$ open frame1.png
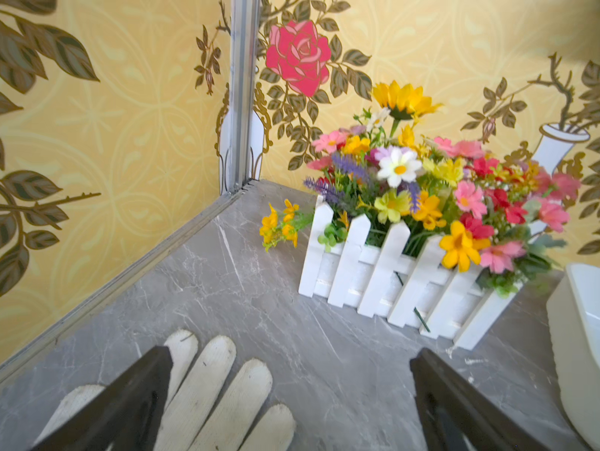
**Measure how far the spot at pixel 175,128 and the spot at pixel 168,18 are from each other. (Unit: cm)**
13.0

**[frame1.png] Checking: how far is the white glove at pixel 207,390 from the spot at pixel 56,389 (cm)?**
11.9

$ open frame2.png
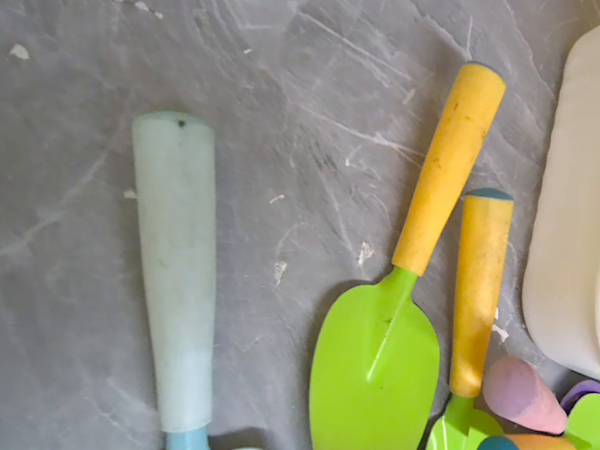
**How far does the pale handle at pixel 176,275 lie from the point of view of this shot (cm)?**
16.8

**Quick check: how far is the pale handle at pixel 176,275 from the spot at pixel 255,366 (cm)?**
5.3

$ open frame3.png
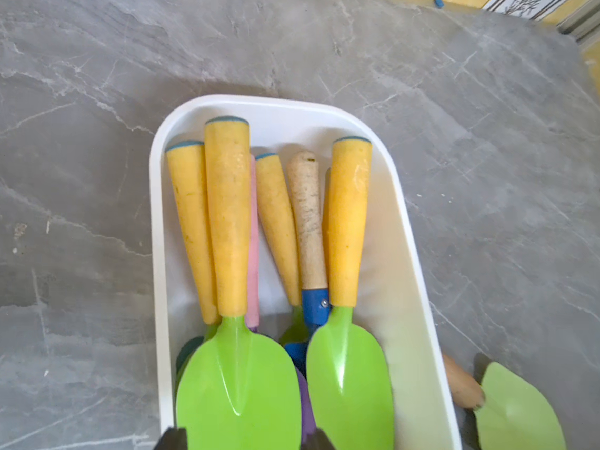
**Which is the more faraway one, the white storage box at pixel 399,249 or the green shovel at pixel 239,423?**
white storage box

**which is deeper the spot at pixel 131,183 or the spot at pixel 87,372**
spot at pixel 131,183

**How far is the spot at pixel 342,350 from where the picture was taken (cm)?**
22.8

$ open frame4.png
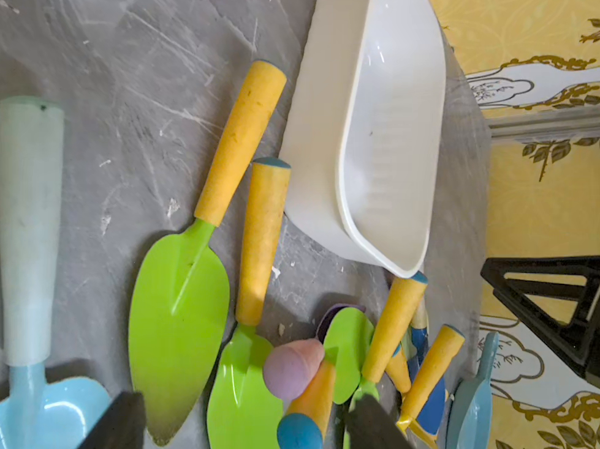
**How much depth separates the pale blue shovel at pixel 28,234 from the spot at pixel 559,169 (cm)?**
71.9

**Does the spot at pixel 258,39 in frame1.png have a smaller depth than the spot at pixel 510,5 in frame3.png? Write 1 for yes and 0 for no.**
1

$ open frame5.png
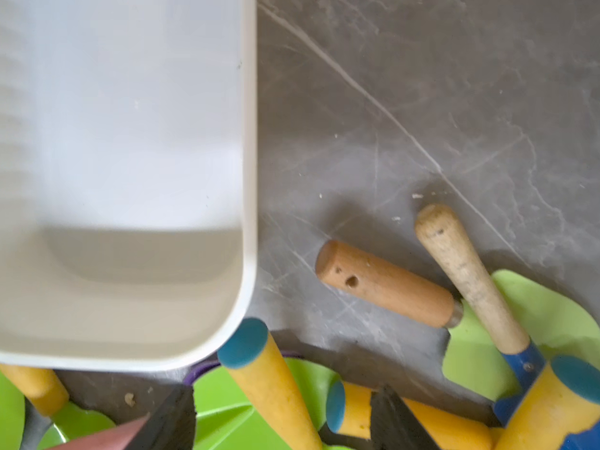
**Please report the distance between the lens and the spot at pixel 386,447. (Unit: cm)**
8.5

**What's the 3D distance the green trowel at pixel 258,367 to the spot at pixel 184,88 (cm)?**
15.0

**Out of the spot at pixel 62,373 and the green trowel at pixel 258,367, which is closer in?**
green trowel at pixel 258,367

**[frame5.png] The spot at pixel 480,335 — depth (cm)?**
21.2

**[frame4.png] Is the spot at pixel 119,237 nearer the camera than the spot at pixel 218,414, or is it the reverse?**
spot at pixel 119,237

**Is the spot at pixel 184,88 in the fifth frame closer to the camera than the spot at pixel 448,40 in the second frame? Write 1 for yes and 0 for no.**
1

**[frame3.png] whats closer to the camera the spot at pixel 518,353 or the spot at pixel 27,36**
spot at pixel 27,36

